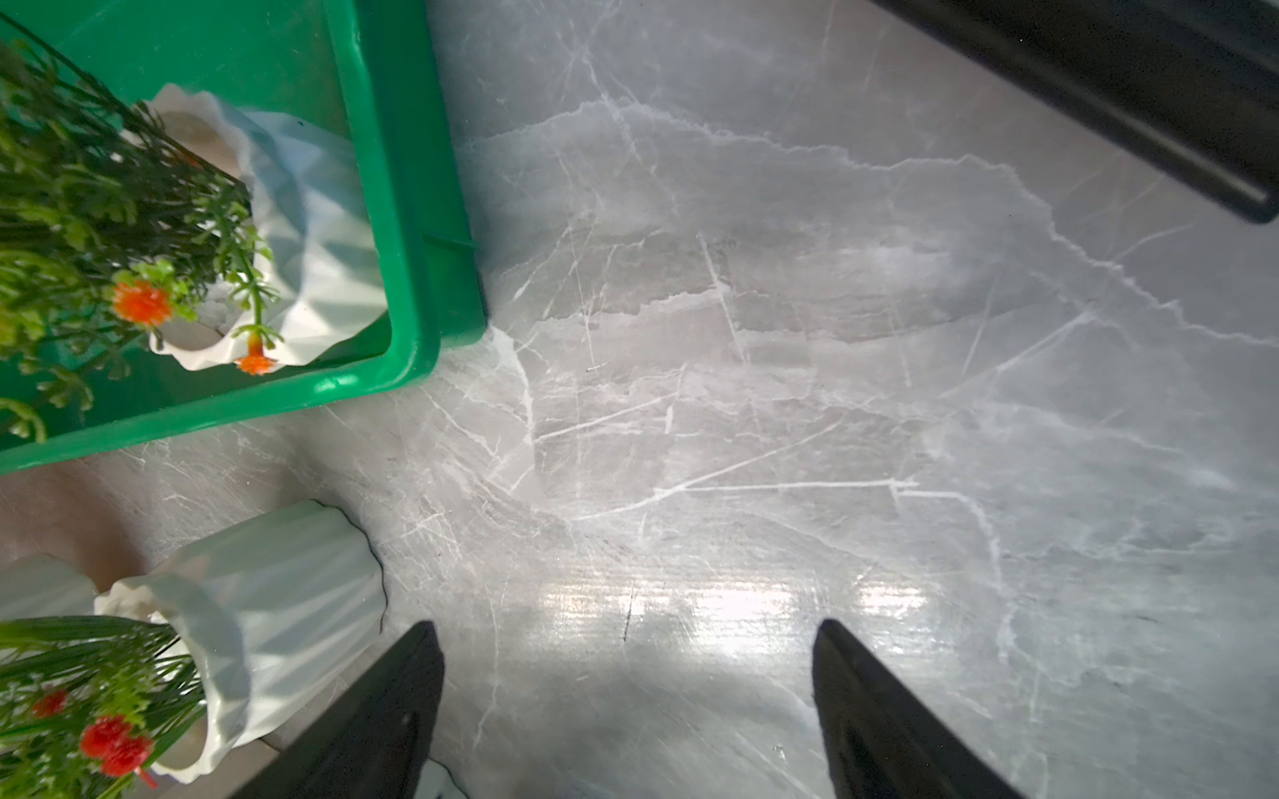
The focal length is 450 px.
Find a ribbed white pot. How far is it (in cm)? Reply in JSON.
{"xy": [268, 594], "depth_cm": 20.0}
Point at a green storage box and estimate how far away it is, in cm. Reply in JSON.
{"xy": [237, 59], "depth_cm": 23.3}
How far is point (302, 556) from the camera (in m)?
0.22
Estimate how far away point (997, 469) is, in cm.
15.7
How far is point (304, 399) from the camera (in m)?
0.16
